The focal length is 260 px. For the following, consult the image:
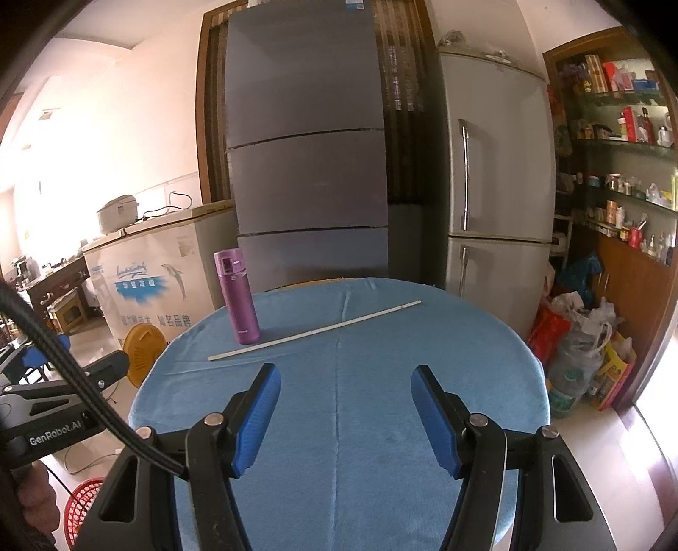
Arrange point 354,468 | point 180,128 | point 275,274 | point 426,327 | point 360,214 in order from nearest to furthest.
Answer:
point 354,468 < point 426,327 < point 360,214 < point 275,274 < point 180,128

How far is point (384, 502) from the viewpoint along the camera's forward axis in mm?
245

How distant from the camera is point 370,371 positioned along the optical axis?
47.1 centimetres

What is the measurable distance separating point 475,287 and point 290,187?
0.70 metres

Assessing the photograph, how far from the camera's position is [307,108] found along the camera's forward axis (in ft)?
2.02

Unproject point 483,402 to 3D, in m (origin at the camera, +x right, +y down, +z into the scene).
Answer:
(0.238, 0.175, 0.372)

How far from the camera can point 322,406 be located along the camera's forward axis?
40.1 centimetres

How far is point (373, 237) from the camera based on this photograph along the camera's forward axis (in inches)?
30.92

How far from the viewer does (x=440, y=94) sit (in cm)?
65.2

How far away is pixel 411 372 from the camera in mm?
461

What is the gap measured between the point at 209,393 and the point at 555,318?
1.25m

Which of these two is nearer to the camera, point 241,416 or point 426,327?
point 241,416

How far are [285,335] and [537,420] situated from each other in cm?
55.4

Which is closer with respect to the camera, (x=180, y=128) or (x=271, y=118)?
(x=271, y=118)

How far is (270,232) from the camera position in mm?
803

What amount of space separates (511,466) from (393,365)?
42.7 cm

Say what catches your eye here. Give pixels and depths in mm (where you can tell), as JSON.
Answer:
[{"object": "red basket", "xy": [81, 513]}, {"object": "blue-clothed round table", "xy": [382, 445], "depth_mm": 326}, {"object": "thin white stick", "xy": [316, 331], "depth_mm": 604}, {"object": "purple flask", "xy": [240, 297], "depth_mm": 422}]

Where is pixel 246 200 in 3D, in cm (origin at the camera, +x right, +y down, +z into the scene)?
(-31.2, -31.9, 75.9)
